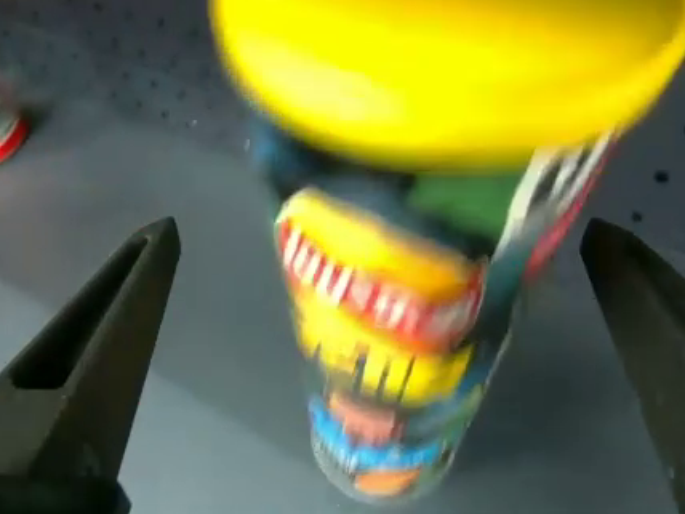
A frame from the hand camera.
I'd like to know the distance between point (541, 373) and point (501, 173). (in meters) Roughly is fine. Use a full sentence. The estimated distance from point (501, 173) to point (541, 373) is 0.22 meters.
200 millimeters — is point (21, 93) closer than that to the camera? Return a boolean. False
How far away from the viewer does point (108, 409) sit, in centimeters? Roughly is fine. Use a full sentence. The camera sees point (108, 409) at a depth of 9 centimeters.
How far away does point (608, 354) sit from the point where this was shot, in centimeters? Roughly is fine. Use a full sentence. The estimated depth of point (608, 354) from the camera is 27 centimeters.
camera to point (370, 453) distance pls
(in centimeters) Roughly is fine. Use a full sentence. The depth of point (370, 453) is 17 centimeters.
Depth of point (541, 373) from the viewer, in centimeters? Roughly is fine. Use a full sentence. Point (541, 373) is at a depth of 26 centimeters.
